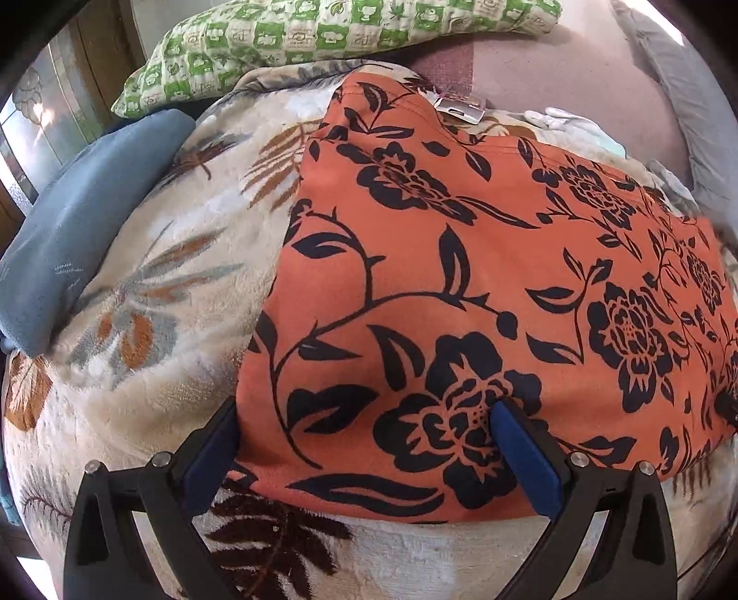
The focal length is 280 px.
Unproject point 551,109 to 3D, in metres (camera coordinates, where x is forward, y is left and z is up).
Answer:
(0.252, -0.258, 0.293)

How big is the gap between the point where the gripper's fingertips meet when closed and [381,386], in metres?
0.041

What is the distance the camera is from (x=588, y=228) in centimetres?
13.5

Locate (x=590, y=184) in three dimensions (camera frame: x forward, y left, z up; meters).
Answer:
(0.161, -0.184, 0.110)

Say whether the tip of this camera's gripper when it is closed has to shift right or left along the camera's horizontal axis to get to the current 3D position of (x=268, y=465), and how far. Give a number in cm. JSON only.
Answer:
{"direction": "left", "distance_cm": 3.4}

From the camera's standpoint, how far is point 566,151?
17.7cm

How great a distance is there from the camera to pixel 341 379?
90 mm

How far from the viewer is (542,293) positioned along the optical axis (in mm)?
109

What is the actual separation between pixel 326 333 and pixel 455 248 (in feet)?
0.202

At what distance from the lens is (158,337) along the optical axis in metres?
0.132

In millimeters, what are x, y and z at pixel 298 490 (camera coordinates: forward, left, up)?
(81, 24, -58)

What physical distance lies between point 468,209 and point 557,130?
0.278m

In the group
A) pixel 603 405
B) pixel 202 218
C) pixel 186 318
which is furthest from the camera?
pixel 202 218

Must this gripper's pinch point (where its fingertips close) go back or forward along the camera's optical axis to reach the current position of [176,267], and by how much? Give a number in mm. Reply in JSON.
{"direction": "forward", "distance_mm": 27}

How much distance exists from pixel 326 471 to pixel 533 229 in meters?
0.155

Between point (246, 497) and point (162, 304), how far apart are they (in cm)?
12.4

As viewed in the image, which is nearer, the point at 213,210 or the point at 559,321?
the point at 559,321

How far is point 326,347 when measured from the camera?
9.2cm

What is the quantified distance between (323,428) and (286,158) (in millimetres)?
216

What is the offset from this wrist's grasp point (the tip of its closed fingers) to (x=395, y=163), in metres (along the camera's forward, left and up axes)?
(0.018, -0.016, 0.125)

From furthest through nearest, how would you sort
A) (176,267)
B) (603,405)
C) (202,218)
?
(202,218) → (176,267) → (603,405)

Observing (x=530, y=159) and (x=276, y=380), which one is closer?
(x=276, y=380)

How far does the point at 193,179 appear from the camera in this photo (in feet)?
0.680

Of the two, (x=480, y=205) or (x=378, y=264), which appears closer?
(x=378, y=264)

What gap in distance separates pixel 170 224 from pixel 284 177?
0.334 ft

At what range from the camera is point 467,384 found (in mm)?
96

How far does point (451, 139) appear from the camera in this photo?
167 millimetres
